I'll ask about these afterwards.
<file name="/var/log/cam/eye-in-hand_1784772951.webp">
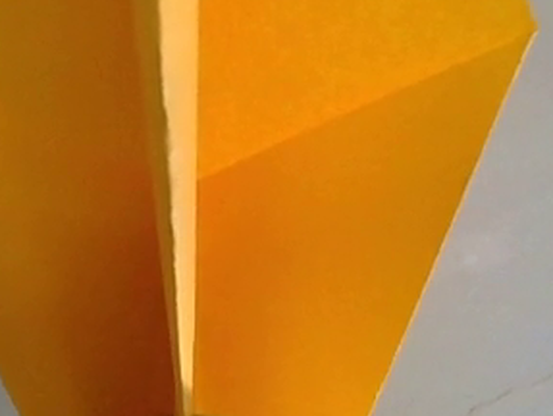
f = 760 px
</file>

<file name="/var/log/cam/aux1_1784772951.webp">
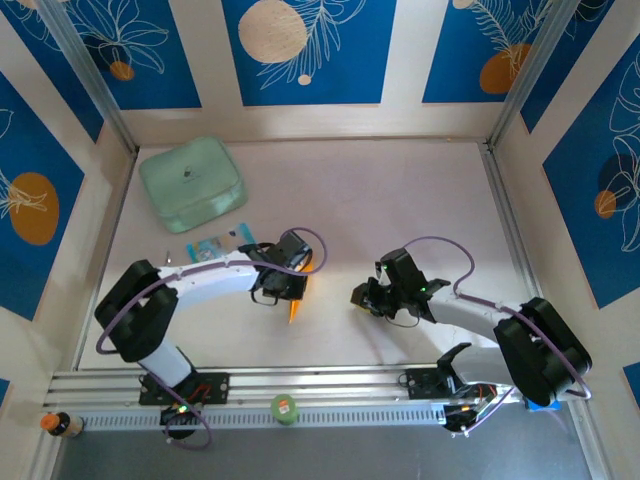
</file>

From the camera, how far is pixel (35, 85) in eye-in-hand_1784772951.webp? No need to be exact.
around 7 cm
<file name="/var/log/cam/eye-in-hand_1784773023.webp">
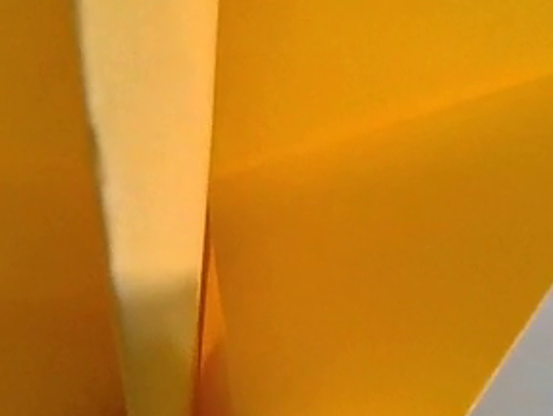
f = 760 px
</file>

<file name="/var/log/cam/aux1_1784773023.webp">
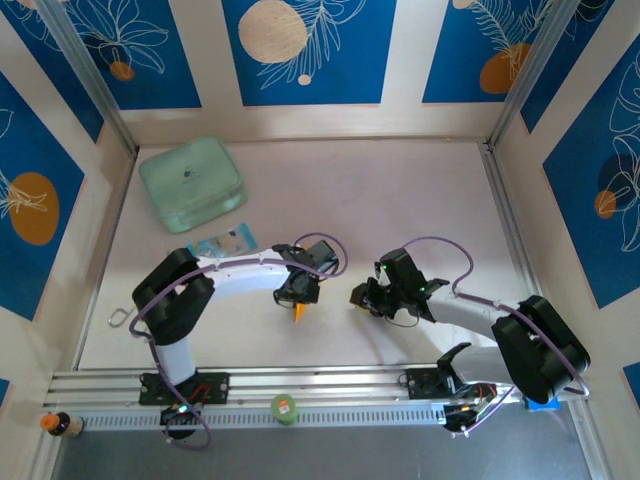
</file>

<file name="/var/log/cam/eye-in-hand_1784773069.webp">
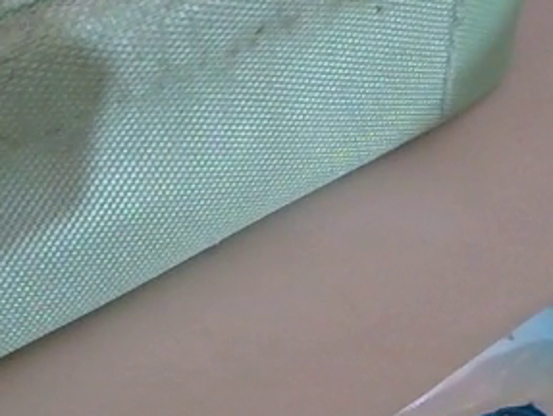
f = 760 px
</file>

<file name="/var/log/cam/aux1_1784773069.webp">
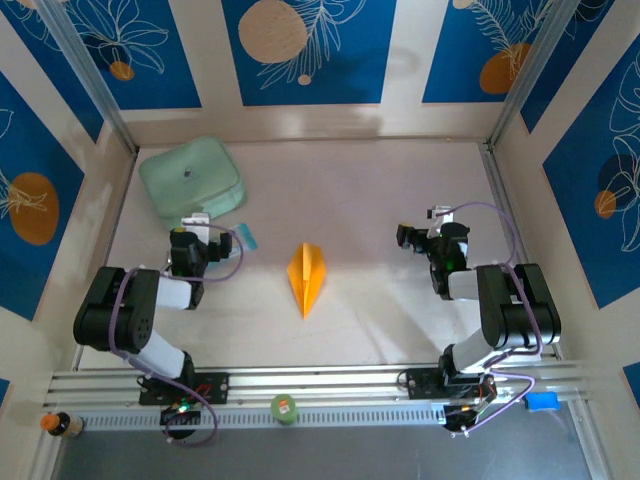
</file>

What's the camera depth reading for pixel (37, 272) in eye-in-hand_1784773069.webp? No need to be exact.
around 16 cm
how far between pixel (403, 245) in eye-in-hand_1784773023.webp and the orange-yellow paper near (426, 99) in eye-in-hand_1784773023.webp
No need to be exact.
around 2 cm
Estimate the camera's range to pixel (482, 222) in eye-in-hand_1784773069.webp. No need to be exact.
around 20 cm
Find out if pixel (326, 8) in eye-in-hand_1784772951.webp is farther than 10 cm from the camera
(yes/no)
no
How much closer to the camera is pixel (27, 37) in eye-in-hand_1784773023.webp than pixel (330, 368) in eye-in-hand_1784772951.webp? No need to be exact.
2 cm
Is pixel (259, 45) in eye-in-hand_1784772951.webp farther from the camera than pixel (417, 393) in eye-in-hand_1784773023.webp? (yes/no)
no
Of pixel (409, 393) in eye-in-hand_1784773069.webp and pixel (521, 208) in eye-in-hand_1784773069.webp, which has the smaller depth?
pixel (409, 393) in eye-in-hand_1784773069.webp
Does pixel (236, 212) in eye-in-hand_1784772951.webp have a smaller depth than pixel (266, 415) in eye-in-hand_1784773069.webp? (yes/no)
yes
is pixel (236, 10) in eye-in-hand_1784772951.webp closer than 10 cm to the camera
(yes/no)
yes
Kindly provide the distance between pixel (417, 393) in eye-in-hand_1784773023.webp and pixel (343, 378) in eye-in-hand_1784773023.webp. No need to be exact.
around 1 cm
